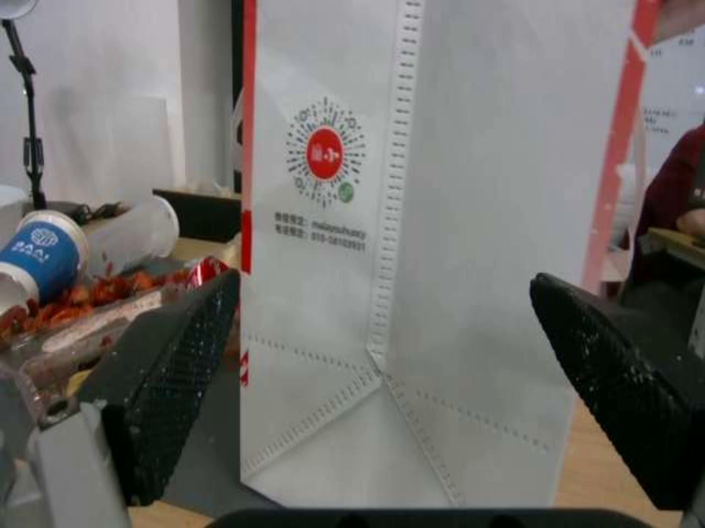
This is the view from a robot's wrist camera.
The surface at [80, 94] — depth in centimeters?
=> ~89.6cm
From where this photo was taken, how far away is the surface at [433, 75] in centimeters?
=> ~17.0cm
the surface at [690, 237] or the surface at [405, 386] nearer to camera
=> The surface at [405, 386]
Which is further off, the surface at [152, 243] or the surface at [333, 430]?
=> The surface at [152, 243]
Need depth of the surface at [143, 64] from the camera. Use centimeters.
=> ~85.3cm
